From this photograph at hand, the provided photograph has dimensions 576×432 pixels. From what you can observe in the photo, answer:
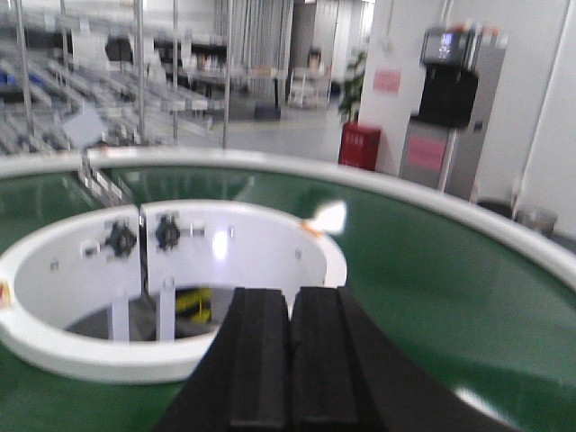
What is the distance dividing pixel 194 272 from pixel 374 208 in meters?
0.54

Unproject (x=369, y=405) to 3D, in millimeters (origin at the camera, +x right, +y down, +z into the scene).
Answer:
(14, 34, 75)

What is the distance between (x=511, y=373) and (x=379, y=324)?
20.8 cm

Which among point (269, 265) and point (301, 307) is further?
point (269, 265)

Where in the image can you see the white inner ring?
(54, 346)

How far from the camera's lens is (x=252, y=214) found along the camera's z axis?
109.2cm

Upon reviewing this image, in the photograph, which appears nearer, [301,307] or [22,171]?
[301,307]

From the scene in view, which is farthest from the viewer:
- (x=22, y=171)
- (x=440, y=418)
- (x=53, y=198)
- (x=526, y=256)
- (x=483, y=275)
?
(x=22, y=171)

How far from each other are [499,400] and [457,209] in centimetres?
71.7

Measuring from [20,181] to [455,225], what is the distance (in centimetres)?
121.9

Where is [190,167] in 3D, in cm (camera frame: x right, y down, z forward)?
(-33.1, -11.9, 151.6)

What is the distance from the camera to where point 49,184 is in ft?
4.12

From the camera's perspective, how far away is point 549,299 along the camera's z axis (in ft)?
2.93

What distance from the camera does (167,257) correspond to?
3.594 feet

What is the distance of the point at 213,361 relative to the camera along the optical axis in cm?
8.9

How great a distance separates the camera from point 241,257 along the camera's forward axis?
43.85 inches

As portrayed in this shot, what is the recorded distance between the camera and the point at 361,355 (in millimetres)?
89

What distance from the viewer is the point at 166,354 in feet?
1.96
